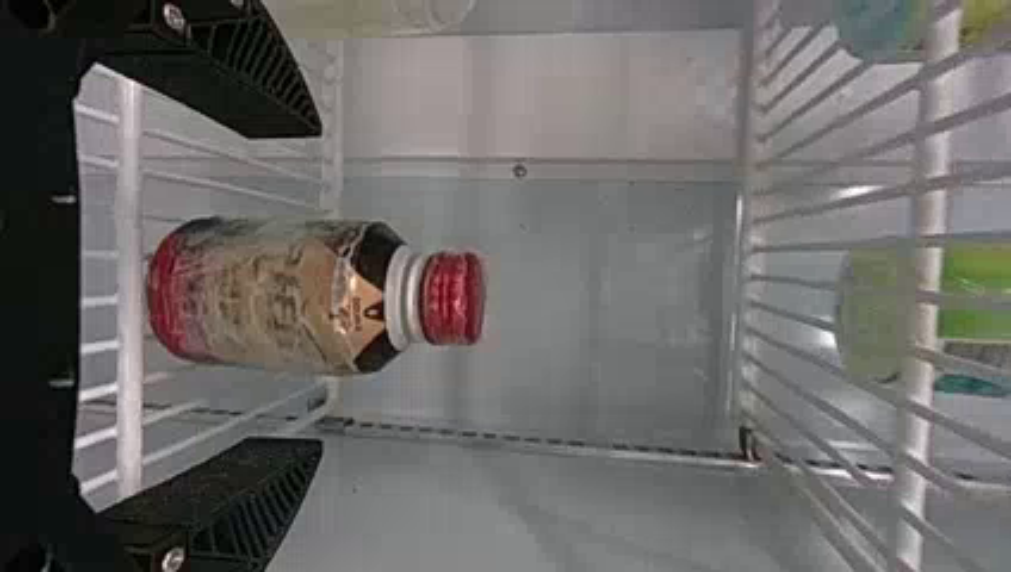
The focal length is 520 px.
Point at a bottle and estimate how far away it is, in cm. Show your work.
Location: (282, 296)
Edge pixels: (148, 292), (482, 302)
Size in pixels = √((482 - 148)² + (302 - 292)²) = 334 px
True size ≈ 13.1 cm
Depth = focal length × true size / size in pixels = 520 × 13.1 / 334 = 20.4 cm
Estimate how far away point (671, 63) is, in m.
0.337
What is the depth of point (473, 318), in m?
0.203
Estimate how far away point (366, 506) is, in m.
0.250
